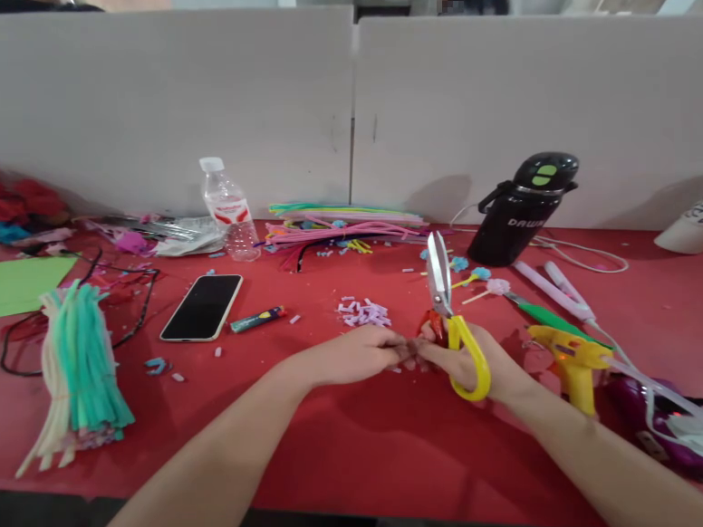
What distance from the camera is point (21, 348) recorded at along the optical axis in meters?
0.345

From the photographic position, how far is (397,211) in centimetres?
63.8

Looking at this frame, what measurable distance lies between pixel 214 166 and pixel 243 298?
0.851ft

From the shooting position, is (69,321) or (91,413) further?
(69,321)

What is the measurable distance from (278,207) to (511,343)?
0.513 metres

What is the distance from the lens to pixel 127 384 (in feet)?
1.004

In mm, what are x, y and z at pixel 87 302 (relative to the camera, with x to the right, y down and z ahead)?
(-378, 74, 379)

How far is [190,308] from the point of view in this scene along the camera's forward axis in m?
0.408

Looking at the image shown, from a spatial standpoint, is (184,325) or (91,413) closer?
(91,413)

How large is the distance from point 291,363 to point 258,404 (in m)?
0.048

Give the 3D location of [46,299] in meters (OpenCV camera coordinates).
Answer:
(-0.437, 0.068, 0.377)

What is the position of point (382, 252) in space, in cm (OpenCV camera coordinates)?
(6.0, -2.7, 56.3)

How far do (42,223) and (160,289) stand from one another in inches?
17.14

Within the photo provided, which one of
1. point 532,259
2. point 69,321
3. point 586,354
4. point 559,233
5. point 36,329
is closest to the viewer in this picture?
point 586,354

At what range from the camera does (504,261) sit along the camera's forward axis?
52.1 cm

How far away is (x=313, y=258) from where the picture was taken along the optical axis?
53.6 cm

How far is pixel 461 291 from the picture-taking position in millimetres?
466

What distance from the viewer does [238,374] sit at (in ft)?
1.043

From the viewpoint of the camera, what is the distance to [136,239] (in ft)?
1.830

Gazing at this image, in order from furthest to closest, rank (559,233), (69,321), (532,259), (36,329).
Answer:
(559,233) → (532,259) → (36,329) → (69,321)

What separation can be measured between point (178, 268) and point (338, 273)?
0.982ft

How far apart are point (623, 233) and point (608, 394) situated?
21.42 inches
